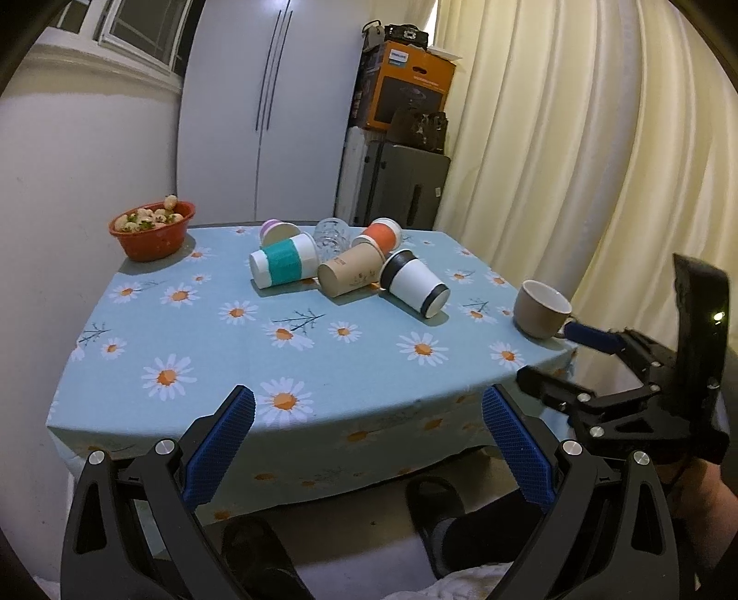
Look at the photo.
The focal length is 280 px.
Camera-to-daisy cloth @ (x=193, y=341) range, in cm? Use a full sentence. The z-distance from the camera to the daisy cloth @ (x=193, y=341) is 28.6 cm.
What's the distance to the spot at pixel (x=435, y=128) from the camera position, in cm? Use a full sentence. The spot at pixel (x=435, y=128) has a depth from the camera of 119.9 cm.
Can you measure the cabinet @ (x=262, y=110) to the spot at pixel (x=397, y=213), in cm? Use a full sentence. Taking depth into account, the cabinet @ (x=262, y=110) and the spot at pixel (x=397, y=213) are 96.8 cm apart.
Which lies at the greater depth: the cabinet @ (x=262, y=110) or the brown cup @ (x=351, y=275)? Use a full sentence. From the camera's viewpoint, the farther of the cabinet @ (x=262, y=110) and the brown cup @ (x=351, y=275) is the cabinet.
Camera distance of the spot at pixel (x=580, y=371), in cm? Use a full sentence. From where the picture was taken, the spot at pixel (x=580, y=371) is about 81.2 cm away.
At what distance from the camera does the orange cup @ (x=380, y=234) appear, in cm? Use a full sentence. From the lens, the orange cup @ (x=380, y=234) is about 51.8 cm away.
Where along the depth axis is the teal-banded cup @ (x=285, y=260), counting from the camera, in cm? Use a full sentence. The picture puts the teal-banded cup @ (x=285, y=260) at a depth of 38.3 cm.
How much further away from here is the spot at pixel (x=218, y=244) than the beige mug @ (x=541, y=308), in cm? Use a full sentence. The spot at pixel (x=218, y=244) is more remote from the camera than the beige mug @ (x=541, y=308) by 10.7 cm.
